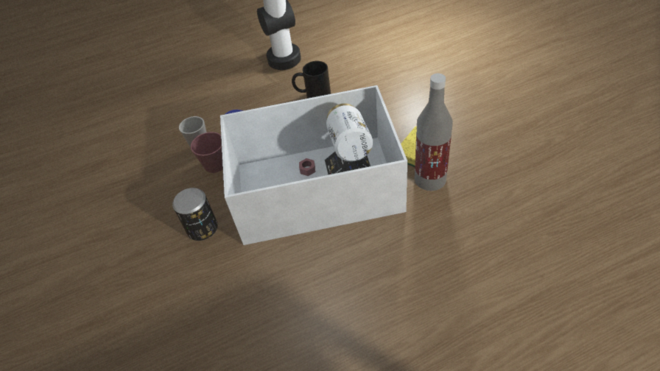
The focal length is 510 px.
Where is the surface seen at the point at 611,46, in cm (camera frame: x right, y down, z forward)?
(83.1, -41.2, 149.9)

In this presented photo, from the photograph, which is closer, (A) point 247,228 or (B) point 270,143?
(A) point 247,228

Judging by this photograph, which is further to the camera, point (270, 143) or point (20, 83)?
point (20, 83)

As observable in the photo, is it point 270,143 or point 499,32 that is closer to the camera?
point 270,143

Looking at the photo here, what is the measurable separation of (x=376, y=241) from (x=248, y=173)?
38.7 cm

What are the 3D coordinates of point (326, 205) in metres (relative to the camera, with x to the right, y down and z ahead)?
(-0.007, 0.042, 1.102)

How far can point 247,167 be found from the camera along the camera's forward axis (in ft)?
4.305

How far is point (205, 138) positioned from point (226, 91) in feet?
0.913

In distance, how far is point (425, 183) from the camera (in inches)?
46.92

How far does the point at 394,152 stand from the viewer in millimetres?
1140

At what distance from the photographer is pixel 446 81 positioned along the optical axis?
146.6cm

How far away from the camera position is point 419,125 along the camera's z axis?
1.082 meters

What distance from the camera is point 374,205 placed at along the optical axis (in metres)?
1.132

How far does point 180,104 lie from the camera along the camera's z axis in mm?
1515

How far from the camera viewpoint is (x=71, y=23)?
190.0 cm

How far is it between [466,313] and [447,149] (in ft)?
1.158

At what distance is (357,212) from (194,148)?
45.9 cm
